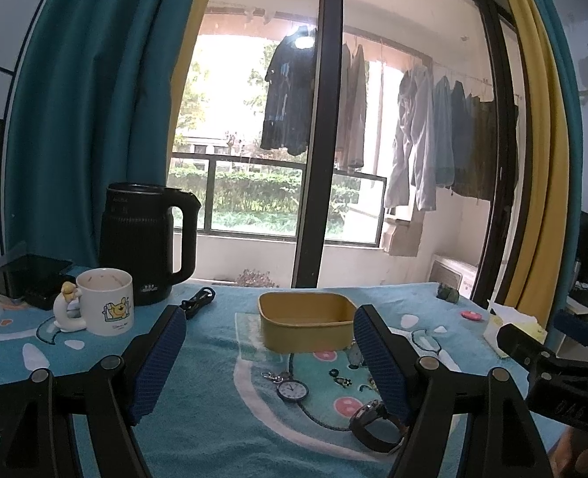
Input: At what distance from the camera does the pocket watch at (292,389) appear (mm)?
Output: 294
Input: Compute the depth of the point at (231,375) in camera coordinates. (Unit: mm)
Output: 308
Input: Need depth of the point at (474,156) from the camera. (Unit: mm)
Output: 1205
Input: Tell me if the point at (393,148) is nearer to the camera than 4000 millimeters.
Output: yes
